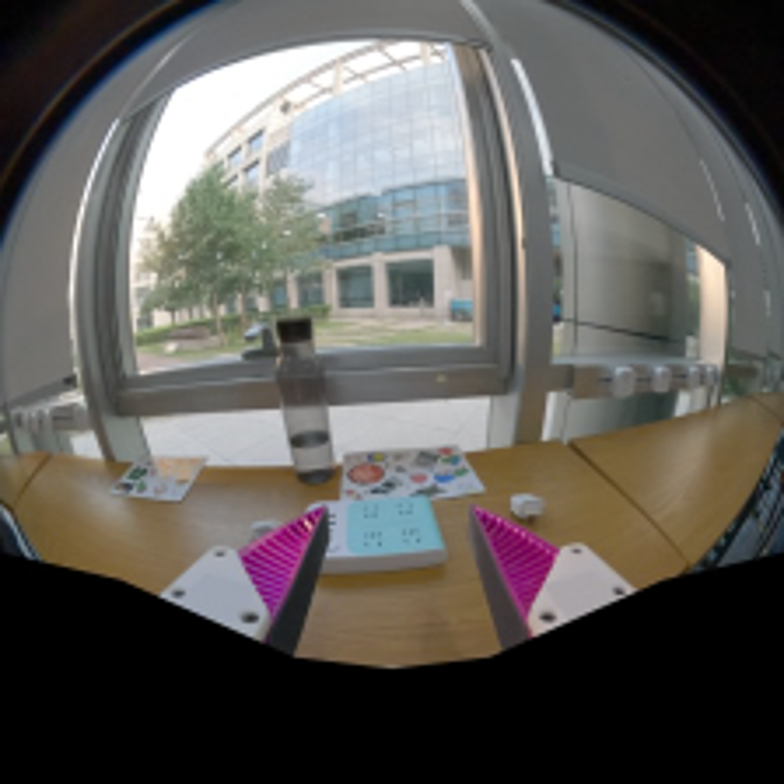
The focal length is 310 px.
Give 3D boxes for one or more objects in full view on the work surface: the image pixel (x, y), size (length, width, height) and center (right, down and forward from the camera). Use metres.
white blue power strip: [393, 533]; [0.143, 0.092, 0.032]; [-0.017, 0.168, 0.326] m

